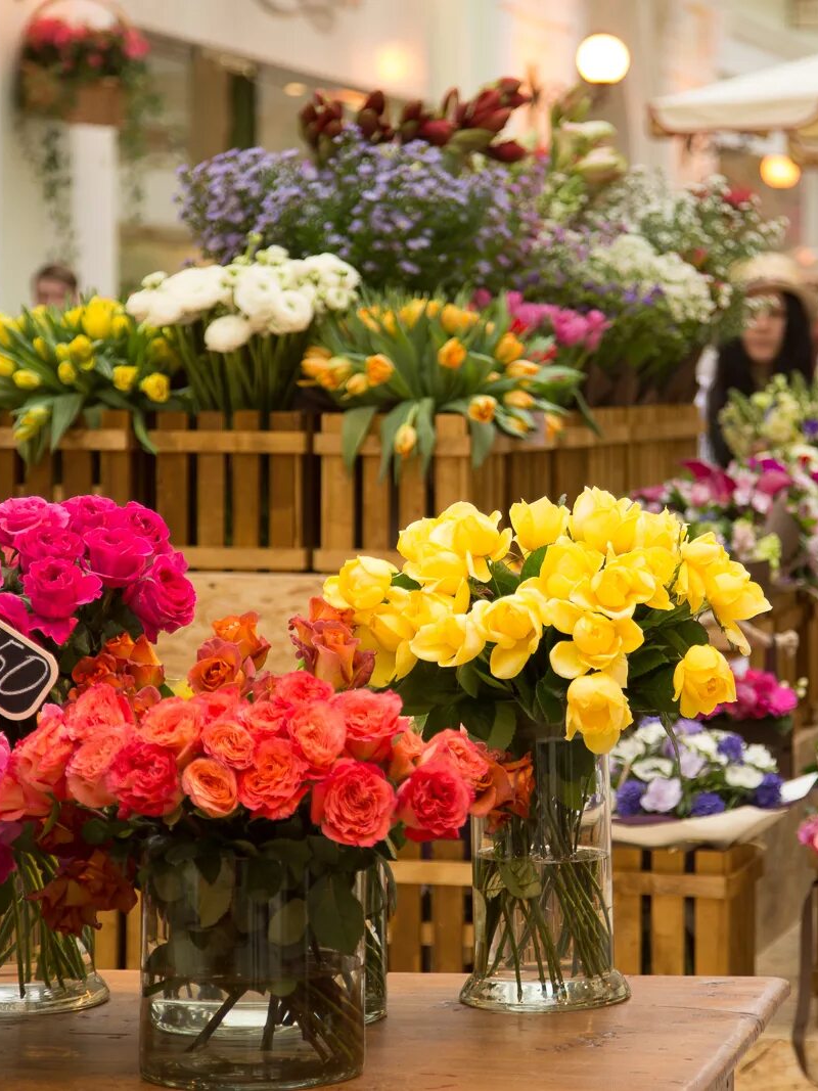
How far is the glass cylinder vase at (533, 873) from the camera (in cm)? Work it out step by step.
Edges: (544, 736), (544, 1012)
True size ≈ 25.7 cm
Size in the image = 1012 − 736 = 276 px
Focal length ≈ 2160 px
Depth = focal length × true size / size in the image = 2160 × 25.7 / 276 = 201.1 cm
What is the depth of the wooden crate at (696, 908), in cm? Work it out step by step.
Edges: (613, 908), (756, 908)
True size ≈ 20.7 cm
Size in the image = 756 − 613 = 143 px
Depth = focal length × true size / size in the image = 2160 × 20.7 / 143 = 312.7 cm
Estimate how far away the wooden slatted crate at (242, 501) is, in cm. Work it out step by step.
Edges: (154, 487), (314, 488)
True size ≈ 25.8 cm
Size in the image = √((314 − 154)² + (488 − 487)²) = 160 px
Depth = focal length × true size / size in the image = 2160 × 25.8 / 160 = 348.3 cm
